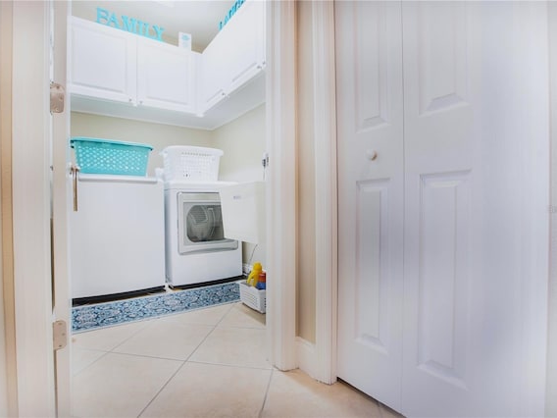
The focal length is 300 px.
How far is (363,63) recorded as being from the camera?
40.7 inches

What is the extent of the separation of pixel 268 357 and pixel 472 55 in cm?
125

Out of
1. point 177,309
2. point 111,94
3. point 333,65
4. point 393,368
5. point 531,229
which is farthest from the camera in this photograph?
point 111,94

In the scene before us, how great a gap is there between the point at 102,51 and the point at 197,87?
0.77 m

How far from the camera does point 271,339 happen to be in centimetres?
124

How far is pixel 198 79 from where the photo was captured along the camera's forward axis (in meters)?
2.69

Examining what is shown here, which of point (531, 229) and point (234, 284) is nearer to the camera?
point (531, 229)

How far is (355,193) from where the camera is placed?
106 cm

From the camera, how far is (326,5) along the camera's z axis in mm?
1112

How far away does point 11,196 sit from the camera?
0.74m

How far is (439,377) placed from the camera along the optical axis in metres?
0.84

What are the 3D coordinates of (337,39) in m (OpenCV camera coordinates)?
(0.22, -0.63, 1.11)

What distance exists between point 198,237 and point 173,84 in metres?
1.37

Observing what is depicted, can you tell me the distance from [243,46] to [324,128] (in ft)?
4.41

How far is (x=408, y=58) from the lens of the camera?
90 cm

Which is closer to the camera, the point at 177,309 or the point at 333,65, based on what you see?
the point at 333,65

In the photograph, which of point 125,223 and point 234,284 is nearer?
point 125,223

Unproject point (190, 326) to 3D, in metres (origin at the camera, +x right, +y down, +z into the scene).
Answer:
(-0.49, 0.65, 1.63)

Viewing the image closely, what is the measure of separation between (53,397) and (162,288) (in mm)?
1490

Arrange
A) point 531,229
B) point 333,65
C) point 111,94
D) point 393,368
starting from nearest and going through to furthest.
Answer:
1. point 531,229
2. point 393,368
3. point 333,65
4. point 111,94

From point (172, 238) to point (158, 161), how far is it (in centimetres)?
102

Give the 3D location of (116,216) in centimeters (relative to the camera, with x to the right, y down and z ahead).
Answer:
(-114, 5, 204)

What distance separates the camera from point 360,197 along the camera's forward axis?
1050 millimetres
